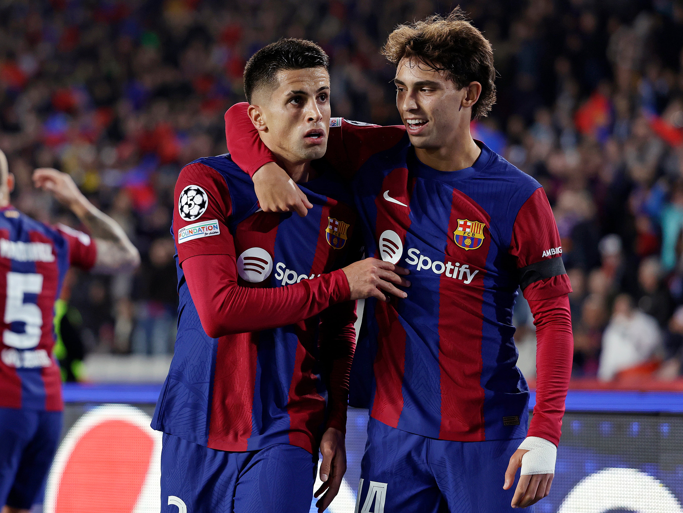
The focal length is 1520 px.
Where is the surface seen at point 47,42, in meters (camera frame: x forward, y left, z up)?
(32.59, 6.33, 4.59)

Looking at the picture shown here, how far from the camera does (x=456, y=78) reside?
561cm

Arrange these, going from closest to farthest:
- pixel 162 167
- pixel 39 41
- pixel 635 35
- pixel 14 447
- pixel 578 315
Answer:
pixel 14 447 < pixel 578 315 < pixel 635 35 < pixel 162 167 < pixel 39 41

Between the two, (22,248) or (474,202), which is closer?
(474,202)

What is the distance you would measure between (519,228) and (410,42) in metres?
0.86

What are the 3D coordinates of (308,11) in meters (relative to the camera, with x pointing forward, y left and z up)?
(28.82, 0.63, 4.64)

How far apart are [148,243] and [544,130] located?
6.21m

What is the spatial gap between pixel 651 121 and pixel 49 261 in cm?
1117

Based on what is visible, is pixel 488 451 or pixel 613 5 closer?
pixel 488 451

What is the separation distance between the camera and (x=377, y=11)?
2695cm

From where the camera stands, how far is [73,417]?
29.1 ft

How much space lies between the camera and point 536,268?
5.27m

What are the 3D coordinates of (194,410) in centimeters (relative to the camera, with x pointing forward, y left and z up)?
(528, 51, -54)

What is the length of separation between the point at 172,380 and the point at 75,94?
25.1 meters

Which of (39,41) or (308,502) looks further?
(39,41)

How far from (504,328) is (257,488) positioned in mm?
1128

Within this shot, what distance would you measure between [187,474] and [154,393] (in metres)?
3.37

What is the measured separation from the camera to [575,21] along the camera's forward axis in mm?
21881

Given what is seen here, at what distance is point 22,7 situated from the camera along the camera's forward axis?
3443 cm

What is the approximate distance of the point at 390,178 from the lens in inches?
225

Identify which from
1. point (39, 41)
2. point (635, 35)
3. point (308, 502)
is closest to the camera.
point (308, 502)

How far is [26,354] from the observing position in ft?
27.2

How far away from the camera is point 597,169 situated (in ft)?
59.6
